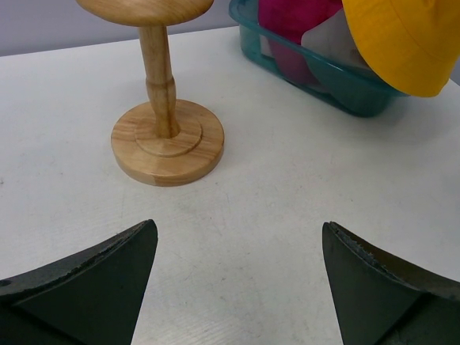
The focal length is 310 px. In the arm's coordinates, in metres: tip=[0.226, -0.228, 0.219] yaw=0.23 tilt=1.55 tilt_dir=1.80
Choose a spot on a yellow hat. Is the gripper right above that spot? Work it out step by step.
Yellow hat: pixel (412, 40)
Spot straight below the gripper: (220, 333)
Gap right in the picture: about 0.183 m
Gap up in the picture: about 0.266 m
Picture right, in the arm's axes = (cos(yaw), sin(yaw)) = (cos(0.23), sin(0.23)) = (0.974, 0.228)
Picture up, in the arm's axes = (-sin(yaw), cos(yaw)) = (-0.228, 0.974)
Move = gap right * picture right + gap up * picture up = 0.183 * (0.974, 0.228) + 0.266 * (-0.228, 0.974) = (0.118, 0.301) m
Target = tip + move = (0.226, -0.228) + (0.118, 0.301) = (0.344, 0.073) m
Length of the move = sqrt(0.118^2 + 0.301^2) = 0.323 m
Lined up (within 0.02 m)? 0.323 >= 0.02, so no
